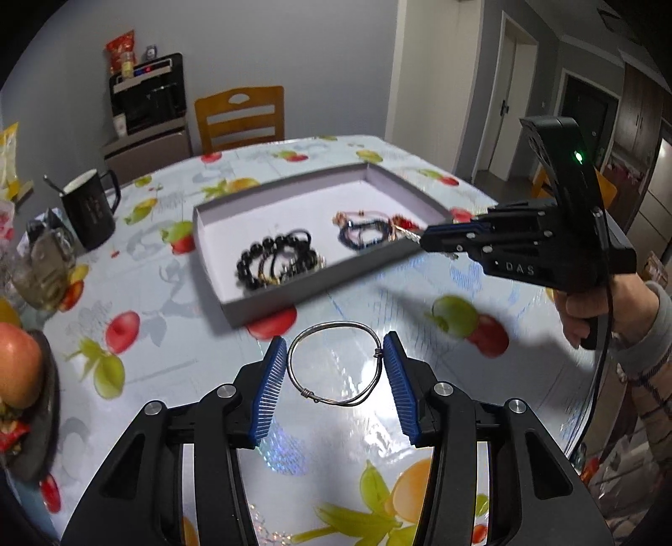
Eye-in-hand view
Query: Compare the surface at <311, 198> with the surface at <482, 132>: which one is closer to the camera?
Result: The surface at <311, 198>
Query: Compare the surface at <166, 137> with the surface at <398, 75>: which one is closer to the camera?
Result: The surface at <166, 137>
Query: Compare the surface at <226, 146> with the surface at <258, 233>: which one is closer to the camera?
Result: The surface at <258, 233>
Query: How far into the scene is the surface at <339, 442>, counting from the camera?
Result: 15.6 cm
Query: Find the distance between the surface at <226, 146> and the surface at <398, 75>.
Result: 125.6 cm
